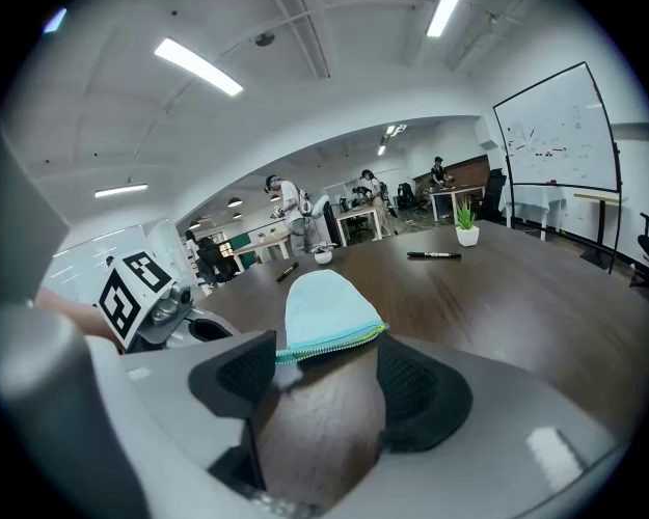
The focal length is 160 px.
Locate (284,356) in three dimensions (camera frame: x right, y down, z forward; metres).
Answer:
(-0.051, 0.122, 0.176)

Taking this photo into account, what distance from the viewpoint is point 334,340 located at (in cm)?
19.2

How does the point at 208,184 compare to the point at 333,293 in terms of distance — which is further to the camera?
the point at 208,184

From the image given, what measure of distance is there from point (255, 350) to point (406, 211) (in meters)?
5.709

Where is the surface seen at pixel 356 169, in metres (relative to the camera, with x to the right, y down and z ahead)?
(1.045, -2.937, 4.641)

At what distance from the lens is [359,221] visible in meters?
3.970

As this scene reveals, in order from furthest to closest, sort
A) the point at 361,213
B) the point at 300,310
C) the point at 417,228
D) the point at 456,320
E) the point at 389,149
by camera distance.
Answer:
the point at 389,149 > the point at 417,228 > the point at 361,213 > the point at 300,310 > the point at 456,320

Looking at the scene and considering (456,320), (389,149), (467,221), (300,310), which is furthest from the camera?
(389,149)

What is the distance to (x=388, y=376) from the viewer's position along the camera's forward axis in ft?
0.218

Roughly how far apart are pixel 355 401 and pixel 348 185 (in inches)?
214.10

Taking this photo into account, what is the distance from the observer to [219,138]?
7.984 ft

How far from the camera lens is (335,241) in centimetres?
287.1

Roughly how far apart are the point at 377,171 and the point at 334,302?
5481mm

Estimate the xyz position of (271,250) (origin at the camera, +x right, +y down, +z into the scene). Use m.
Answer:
(-1.070, -0.177, 3.075)

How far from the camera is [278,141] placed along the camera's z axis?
2.366m

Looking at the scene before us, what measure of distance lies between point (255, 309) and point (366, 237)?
11.366 ft

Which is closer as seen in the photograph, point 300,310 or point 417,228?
point 300,310

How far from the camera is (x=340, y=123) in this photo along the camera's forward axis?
6.814ft

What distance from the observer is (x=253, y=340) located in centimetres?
7.3

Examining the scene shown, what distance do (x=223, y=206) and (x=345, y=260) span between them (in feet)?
17.700

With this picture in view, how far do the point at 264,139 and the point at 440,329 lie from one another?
3.451 meters

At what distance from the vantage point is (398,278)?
1.058 feet

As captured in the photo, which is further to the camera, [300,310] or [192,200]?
[192,200]
